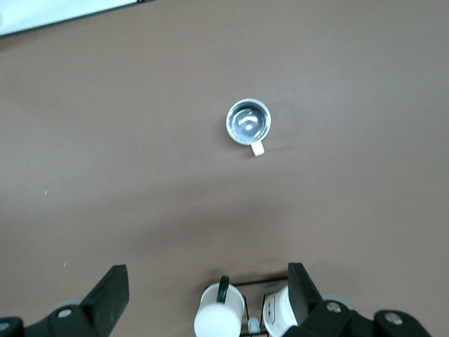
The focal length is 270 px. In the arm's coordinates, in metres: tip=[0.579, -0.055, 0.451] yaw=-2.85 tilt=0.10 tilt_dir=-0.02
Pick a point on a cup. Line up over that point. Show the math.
Cup: pixel (248, 119)
Going straight down, the gripper lands at: (239, 178)
Error right in the picture: about 0.021 m
Error up in the picture: about 0.127 m
Picture right, in the arm's axes = (cos(yaw), sin(yaw)) = (cos(-2.85), sin(-2.85)) = (-0.958, -0.287)
Picture up, in the arm's axes = (-sin(yaw), cos(yaw)) = (0.287, -0.958)
Move = error right * picture right + error up * picture up = 0.021 * (-0.958, -0.287) + 0.127 * (0.287, -0.958) = (0.016, -0.128) m
New position = tip + move = (0.579, -0.055) + (0.016, -0.128) = (0.595, -0.183) m
Distance to move = sqrt(0.016^2 + (-0.128)^2) = 0.129 m
Already lined up (within 0.02 m)? 0.129 >= 0.02, so no
